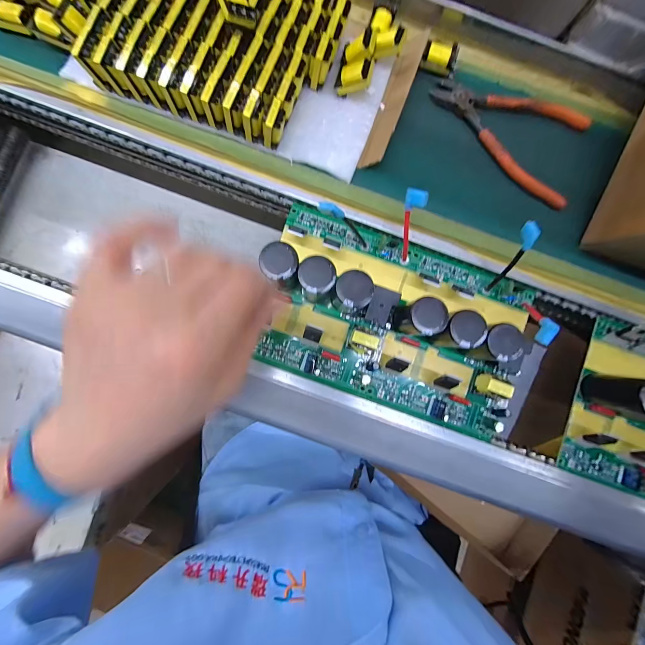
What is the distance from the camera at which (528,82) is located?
290mm

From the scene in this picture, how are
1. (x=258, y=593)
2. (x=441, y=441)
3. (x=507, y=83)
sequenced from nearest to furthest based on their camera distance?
(x=258, y=593) → (x=441, y=441) → (x=507, y=83)

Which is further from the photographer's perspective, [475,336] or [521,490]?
[521,490]

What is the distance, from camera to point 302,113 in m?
0.260

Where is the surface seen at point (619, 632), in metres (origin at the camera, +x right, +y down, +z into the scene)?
(0.413, 0.432, 0.409)

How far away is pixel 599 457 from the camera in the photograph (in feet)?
0.891

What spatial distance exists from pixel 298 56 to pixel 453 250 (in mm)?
204

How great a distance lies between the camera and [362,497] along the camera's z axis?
278mm

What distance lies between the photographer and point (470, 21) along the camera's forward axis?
27.8 cm

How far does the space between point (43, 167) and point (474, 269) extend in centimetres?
53.2

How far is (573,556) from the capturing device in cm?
47.8

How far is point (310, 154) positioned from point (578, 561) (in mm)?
709

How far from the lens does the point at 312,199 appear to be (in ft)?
0.891

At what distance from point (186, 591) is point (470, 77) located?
45.3 centimetres

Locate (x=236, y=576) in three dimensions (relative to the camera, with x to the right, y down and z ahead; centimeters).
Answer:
(-5.4, 15.8, 18.3)

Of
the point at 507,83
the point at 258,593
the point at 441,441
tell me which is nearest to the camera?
the point at 258,593

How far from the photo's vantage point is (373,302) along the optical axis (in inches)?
9.90

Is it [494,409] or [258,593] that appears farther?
[494,409]

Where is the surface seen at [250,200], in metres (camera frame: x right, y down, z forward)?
(-0.074, -0.126, 0.304)

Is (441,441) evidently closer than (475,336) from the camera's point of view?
No

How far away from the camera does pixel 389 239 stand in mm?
276

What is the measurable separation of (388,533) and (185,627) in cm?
15.9

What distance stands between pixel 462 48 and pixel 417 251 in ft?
0.656
